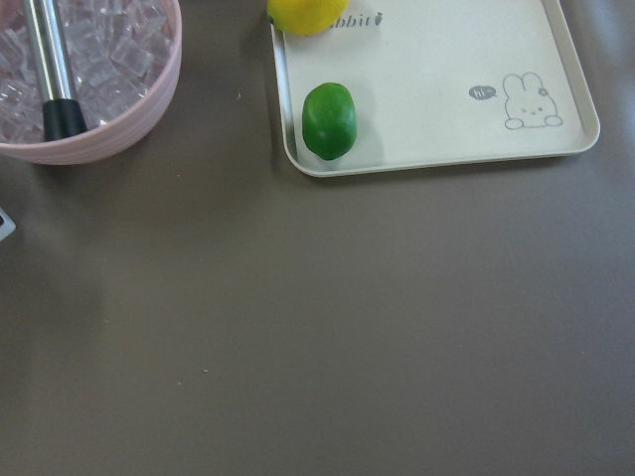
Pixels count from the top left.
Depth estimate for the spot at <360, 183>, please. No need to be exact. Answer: About 0.42 metres
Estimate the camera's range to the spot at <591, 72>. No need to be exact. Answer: About 0.48 metres
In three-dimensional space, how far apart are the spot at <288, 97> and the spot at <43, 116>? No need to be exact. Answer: About 0.21 metres
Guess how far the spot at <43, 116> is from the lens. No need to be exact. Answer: About 0.37 metres
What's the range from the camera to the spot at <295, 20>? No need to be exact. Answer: About 0.43 metres
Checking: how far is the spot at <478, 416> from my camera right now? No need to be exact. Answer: About 0.37 metres
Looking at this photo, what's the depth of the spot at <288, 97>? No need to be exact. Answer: About 0.44 metres
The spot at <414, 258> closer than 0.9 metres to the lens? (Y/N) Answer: Y
